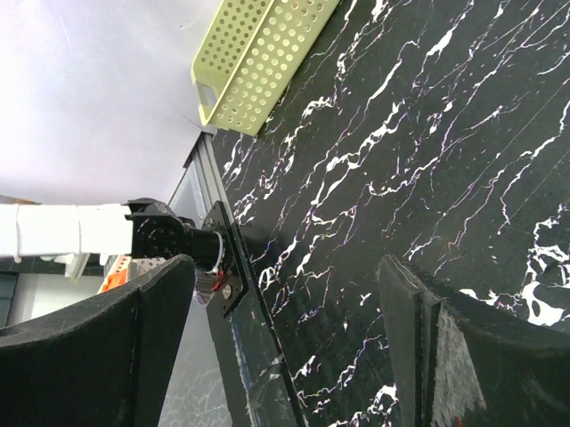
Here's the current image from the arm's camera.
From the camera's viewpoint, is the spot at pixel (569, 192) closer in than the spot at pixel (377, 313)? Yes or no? Yes
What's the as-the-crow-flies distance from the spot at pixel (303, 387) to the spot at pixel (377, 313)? Close to 122mm.
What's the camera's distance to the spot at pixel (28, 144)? Somewhere near 719mm.
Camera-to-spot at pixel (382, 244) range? The camera is 350mm from the spot at pixel (382, 244).
